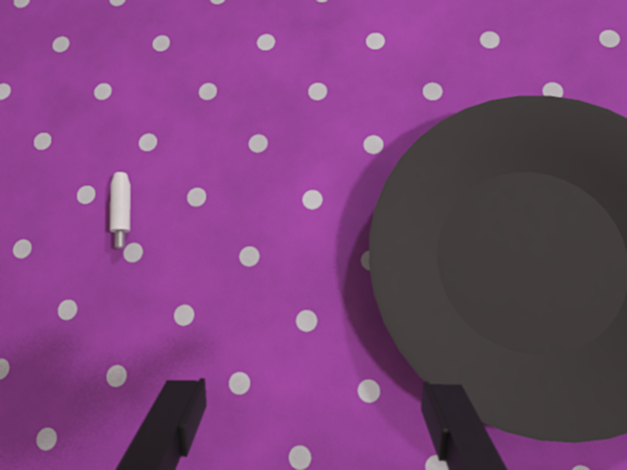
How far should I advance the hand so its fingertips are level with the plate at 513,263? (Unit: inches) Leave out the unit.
5.0

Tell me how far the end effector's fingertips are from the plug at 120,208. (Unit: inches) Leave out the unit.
7.6

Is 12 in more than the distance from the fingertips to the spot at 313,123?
yes

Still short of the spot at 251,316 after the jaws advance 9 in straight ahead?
no

